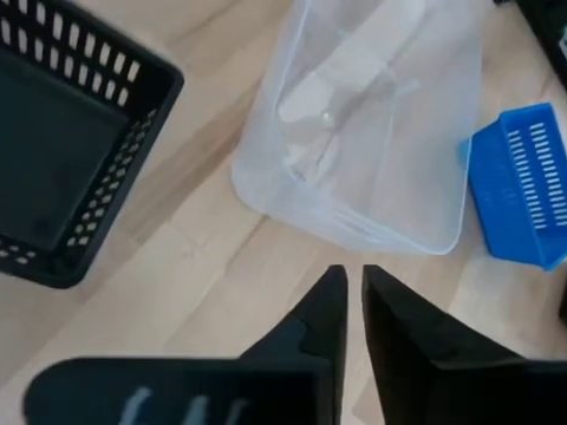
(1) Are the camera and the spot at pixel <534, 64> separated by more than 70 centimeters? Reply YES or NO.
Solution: NO
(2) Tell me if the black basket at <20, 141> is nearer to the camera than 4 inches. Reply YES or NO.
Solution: NO
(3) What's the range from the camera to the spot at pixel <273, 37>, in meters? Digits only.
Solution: 0.287
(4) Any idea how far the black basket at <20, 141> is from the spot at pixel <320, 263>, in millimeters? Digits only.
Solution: 187
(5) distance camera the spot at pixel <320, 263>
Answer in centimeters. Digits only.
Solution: 27.4
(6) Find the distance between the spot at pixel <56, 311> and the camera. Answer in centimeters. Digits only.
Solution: 19.4
